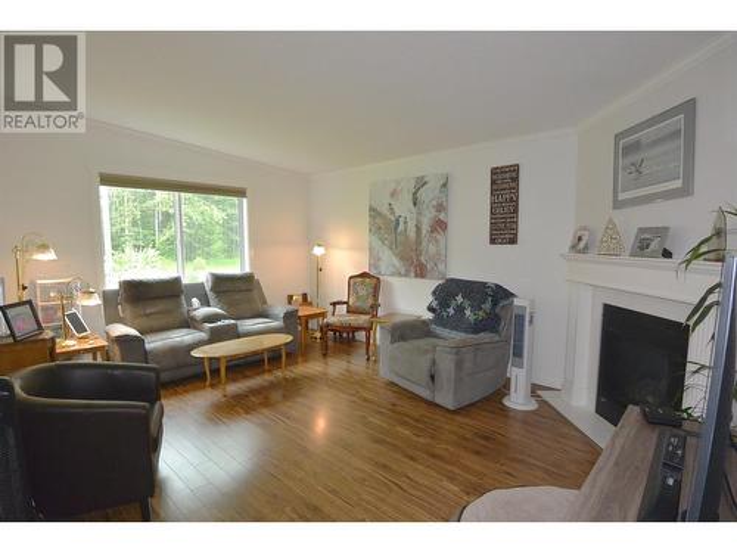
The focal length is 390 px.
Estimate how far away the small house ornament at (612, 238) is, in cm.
272.3
